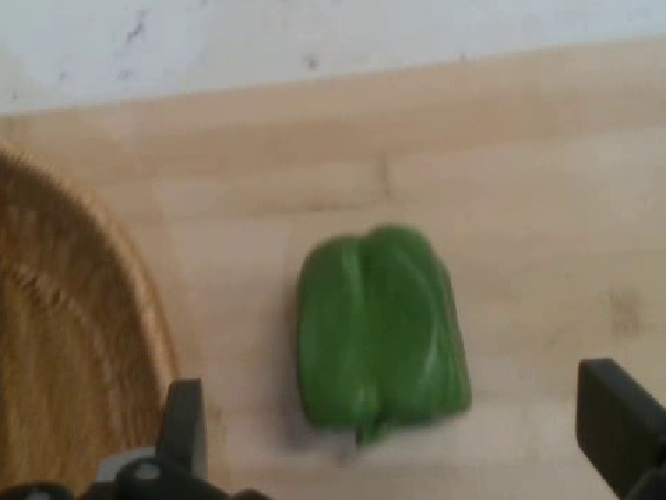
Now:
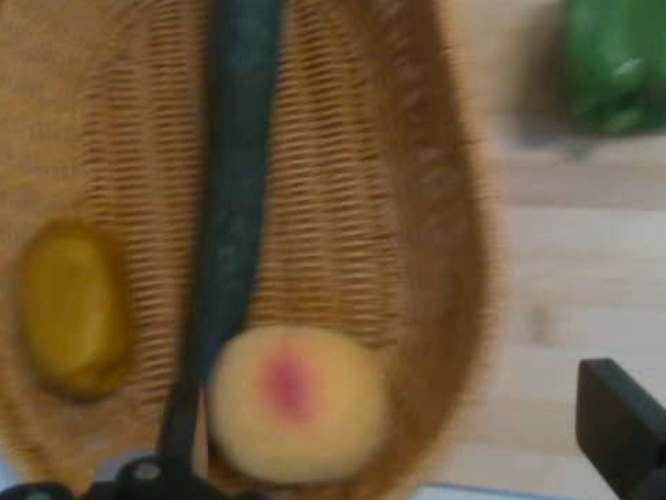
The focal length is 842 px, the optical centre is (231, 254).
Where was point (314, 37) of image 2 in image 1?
[53, 334]
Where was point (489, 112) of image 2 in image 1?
[249, 411]
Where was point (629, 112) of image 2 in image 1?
[385, 423]
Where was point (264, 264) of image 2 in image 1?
out of view
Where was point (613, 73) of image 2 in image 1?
[350, 403]
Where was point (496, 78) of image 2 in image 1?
[253, 370]
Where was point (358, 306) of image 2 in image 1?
out of view
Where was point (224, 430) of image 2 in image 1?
out of view
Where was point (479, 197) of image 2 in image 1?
out of view
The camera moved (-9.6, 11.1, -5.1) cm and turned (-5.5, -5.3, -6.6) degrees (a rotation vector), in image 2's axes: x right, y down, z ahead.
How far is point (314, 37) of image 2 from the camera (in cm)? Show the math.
Match in image 1: (53, 334)
Lens distortion: small
With the camera's turn undone = (53, 334) rotated by (5.5, 5.3, 6.6) degrees = (130, 236)
Shift in y = 236 - 37 = 199 px
Pixels from centre = 236 - 254 = -18 px
Depth = (focal length × move down - pixels from centre × move ahead) / shift = (842 × 11.1 - (-18) × (-5.1)) / 199 = (9346.2 - 91.8) / 199 = 9254.4 / 199 = 46.5 cm
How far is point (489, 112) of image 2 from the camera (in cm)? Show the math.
Match in image 1: (249, 411)
Lens distortion: small
With the camera's turn undone = (249, 411) rotated by (5.5, 5.3, 6.6) degrees = (313, 335)
Shift in y = 335 - 112 = 223 px
Pixels from centre = 335 - 254 = 81 px
Depth = (focal length × move down - pixels from centre × move ahead) / shift = (842 × 11.1 - 81 × (-5.1)) / 223 = (9346.2 - (-413.1)) / 223 = 9759.3 / 223 = 43.8 cm
